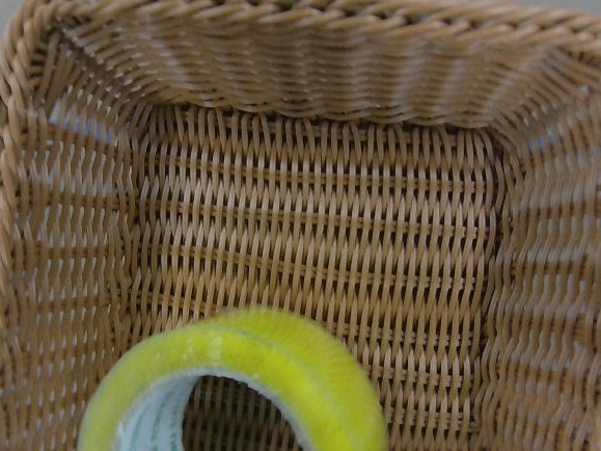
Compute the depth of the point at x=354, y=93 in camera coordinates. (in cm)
Roughly 20.7 cm from the viewpoint.
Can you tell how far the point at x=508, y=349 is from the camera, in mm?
The point at x=508, y=349 sits about 213 mm away.
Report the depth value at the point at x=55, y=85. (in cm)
About 19.3 cm from the camera.
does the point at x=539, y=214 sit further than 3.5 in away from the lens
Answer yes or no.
yes
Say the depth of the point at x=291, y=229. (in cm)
23.8 cm from the camera.
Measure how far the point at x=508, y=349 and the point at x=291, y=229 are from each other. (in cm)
Somewhere around 11.4 cm.
